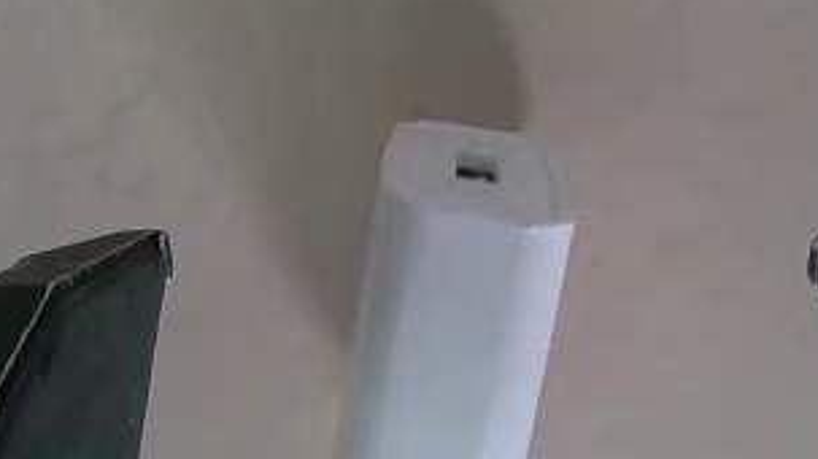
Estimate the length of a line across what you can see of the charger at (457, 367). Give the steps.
Physical size ≈ 2.3 cm
Opposite edges: (350, 352), (540, 380)
Size in the image = √((540 - 350)² + (380 - 352)²) = 192 px
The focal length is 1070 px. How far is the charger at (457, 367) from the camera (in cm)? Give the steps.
Distance = focal length × physical size / size in the image = 1070 × 2.3 / 192 = 12.8 cm
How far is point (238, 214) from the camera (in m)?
0.159
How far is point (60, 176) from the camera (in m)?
0.158
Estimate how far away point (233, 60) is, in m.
0.151
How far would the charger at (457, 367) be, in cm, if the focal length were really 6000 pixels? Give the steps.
Distance = focal length × physical size / size in the image = 6000 × 2.3 / 192 = 71.9 cm
